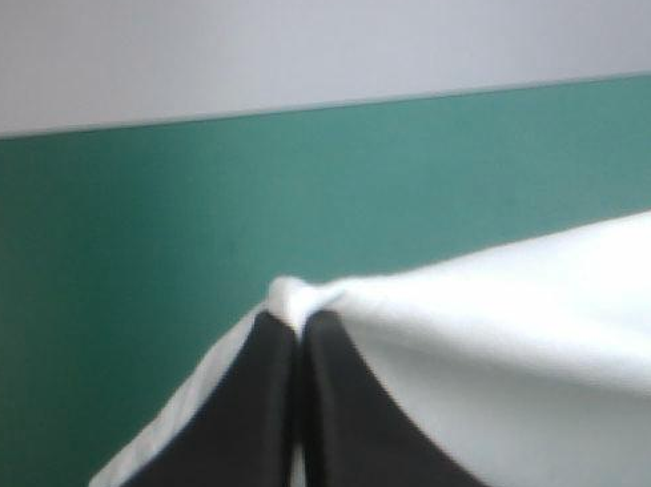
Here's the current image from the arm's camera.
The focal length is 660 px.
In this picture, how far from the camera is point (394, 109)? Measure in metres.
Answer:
Approximately 0.593 metres.
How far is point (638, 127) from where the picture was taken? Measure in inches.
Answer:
Approximately 23.8 inches.
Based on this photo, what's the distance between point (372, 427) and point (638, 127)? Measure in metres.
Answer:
Approximately 0.606 metres.
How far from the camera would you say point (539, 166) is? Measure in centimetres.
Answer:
Approximately 57.7 centimetres.
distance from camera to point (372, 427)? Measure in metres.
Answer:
Approximately 0.081 metres.
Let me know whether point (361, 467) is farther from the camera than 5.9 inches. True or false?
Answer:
False.
